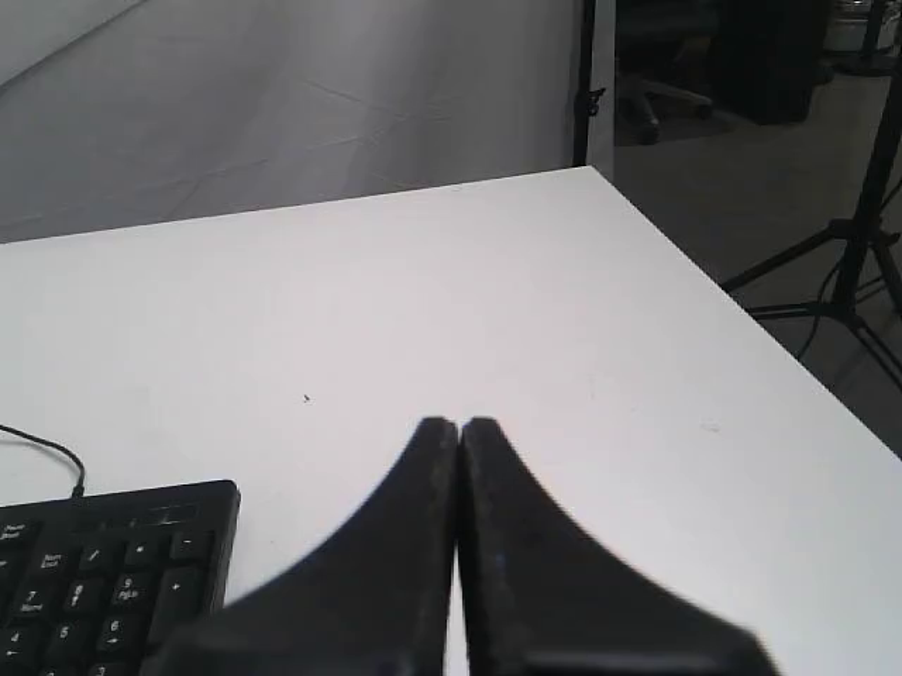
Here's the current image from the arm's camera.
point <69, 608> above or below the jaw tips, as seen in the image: Below.
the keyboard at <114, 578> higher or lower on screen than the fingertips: Lower.
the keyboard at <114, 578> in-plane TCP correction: Left: 145 mm, then down: 141 mm.
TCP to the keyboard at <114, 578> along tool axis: 144 mm.
